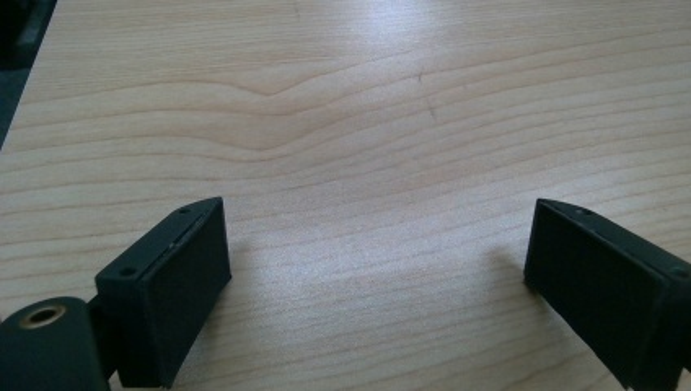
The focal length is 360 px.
The camera sees the point at (507, 129) at a depth of 12.4 centimetres.
From the lens, the point at (295, 25) is about 15.0 centimetres away.
The point at (189, 33) sits 14.8 centimetres from the camera.
The depth of the point at (297, 310) is 9.6 centimetres.
The range from the camera to the point at (424, 354) is 9.1 centimetres.
From where the picture was taken, the point at (147, 292) is about 5.9 centimetres away.
The point at (457, 339) appears at a camera distance of 9.2 centimetres.
